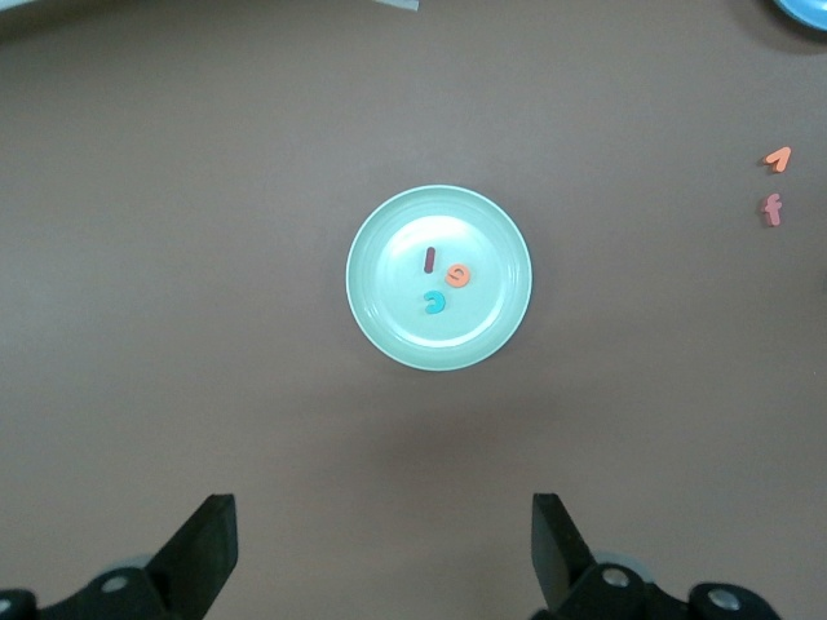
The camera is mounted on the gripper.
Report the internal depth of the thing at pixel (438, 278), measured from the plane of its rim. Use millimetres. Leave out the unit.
19
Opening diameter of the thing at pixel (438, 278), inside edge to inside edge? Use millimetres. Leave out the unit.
185
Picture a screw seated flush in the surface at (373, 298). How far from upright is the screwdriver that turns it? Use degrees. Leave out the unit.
26
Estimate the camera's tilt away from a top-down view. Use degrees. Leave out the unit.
6
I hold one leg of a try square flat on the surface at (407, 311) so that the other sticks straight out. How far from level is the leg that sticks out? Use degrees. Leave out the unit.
89
